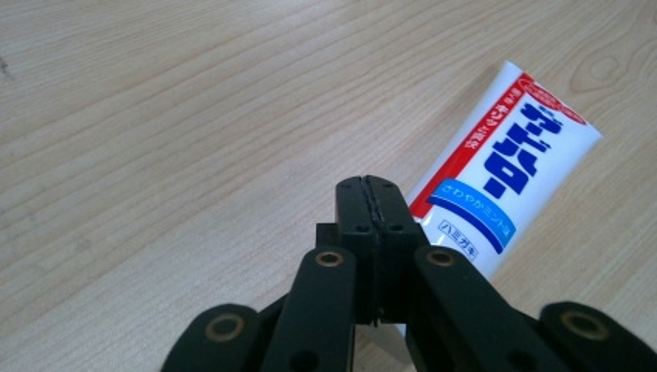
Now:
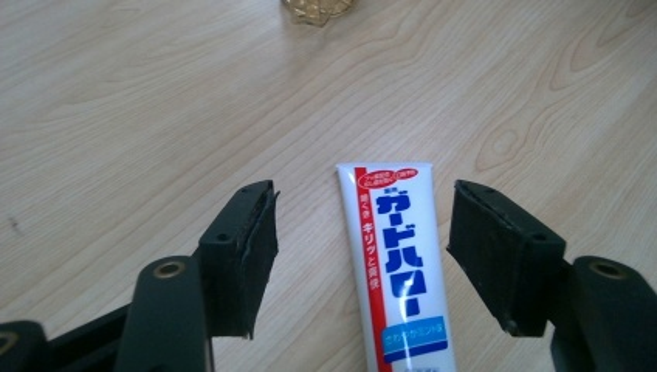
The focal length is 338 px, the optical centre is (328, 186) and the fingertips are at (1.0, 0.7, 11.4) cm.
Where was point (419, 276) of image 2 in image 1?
[522, 178]
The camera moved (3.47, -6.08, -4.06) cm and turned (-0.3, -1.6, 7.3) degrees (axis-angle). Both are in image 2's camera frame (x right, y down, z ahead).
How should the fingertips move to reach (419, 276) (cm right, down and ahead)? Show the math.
Same point in image 1: (522, 178)
Lens distortion: small
With the camera's turn undone = (522, 178) rotated by (0.3, 1.6, -7.3) degrees = (532, 150)
Shift in y = 150 - 276 = -126 px
Pixels from centre = 150 - 186 = -36 px
Depth = (focal length · move down - pixels from centre · move ahead) / shift = (338 · (-6.08) - (-36) · (-4.06)) / (-126) = (-2055.04 - 146.16) / (-126) = -2201.2 / (-126) = 17.5 cm
Right of the camera = (x - centre x) · depth / focal length = (419 - 328) · 17.5 / 338 = 4.7 cm
Down from the camera = (y - centre y) · depth / focal length = (276 - 186) · 17.5 / 338 = 4.7 cm
From the fingertips = (right, down, depth) - fingertips = (4.7, 4.7, 17.5) - (1.0, 0.7, 11.4) = (3.7, 4.0, 6.1) cm
Between the fingers? no
